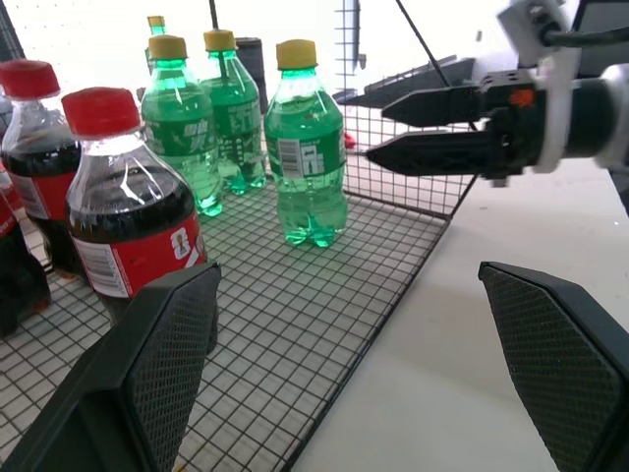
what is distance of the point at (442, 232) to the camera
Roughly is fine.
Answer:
Approximately 34 cm
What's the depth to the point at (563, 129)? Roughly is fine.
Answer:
Approximately 21 cm
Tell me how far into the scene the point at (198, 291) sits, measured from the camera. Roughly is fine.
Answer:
Approximately 9 cm
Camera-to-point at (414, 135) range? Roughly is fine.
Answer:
Approximately 23 cm
